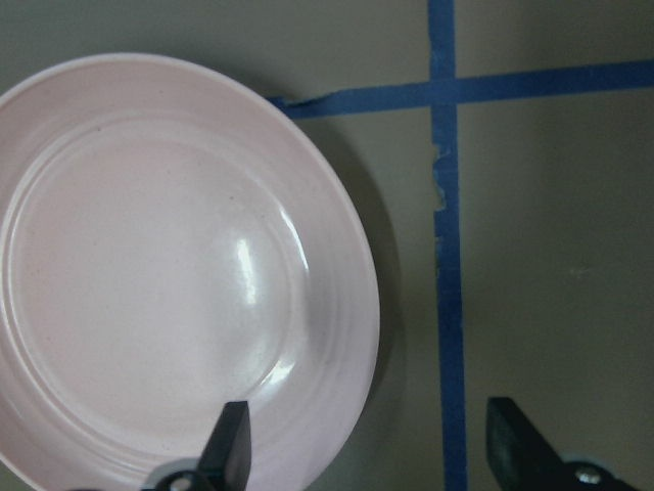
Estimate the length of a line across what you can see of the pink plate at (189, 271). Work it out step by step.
True size ≈ 17.1 cm
Edge pixels: (189, 63), (189, 456)
Size in the image = 456 - 63 = 393 px
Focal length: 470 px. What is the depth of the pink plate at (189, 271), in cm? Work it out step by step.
Distance = focal length · true size / size in the image = 470 · 17.1 / 393 = 20.5 cm
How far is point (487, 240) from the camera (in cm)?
19.2
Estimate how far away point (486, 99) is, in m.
0.184
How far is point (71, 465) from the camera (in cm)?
22.3
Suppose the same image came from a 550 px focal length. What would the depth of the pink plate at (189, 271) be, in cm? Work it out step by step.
Distance = focal length · true size / size in the image = 550 · 17.1 / 393 = 23.9 cm
